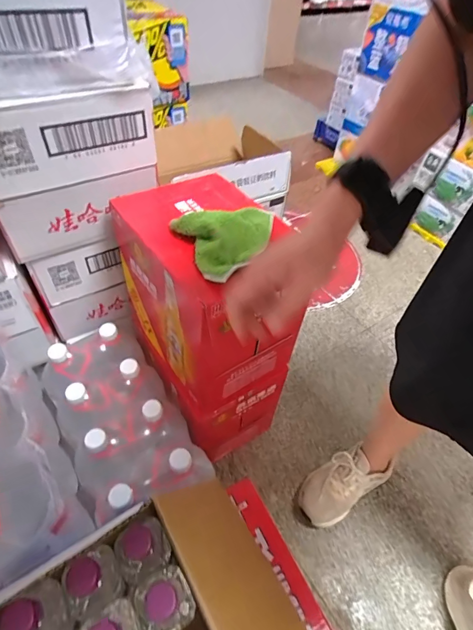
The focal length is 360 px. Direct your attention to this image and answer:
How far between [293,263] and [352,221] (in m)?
0.07

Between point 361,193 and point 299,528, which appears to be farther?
point 299,528

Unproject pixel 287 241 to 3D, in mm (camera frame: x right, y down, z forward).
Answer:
(50, -72, 350)

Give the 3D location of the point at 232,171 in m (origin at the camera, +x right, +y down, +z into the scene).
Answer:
(-0.008, -0.280, 0.698)

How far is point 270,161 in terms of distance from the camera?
742 millimetres

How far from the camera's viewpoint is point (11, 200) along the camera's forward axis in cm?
50.5

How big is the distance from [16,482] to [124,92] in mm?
513

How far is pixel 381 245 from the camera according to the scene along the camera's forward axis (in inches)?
13.95

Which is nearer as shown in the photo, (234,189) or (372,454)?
(234,189)

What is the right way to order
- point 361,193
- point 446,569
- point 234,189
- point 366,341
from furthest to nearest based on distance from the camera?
point 366,341
point 446,569
point 234,189
point 361,193

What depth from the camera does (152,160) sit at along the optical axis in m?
0.59

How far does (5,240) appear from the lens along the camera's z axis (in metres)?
0.56

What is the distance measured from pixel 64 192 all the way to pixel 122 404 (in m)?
0.36

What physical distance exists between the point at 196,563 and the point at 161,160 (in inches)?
29.76

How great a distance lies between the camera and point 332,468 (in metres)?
0.78

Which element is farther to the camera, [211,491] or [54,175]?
[54,175]

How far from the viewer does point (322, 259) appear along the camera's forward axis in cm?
34.2

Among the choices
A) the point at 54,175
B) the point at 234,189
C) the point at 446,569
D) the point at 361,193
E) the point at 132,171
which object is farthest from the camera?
the point at 446,569

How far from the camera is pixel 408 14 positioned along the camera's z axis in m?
1.24

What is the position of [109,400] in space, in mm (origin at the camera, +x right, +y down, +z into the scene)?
(-224, 150, 630)

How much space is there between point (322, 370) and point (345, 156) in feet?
3.76

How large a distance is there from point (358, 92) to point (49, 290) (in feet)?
4.98

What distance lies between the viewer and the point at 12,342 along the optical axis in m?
0.63
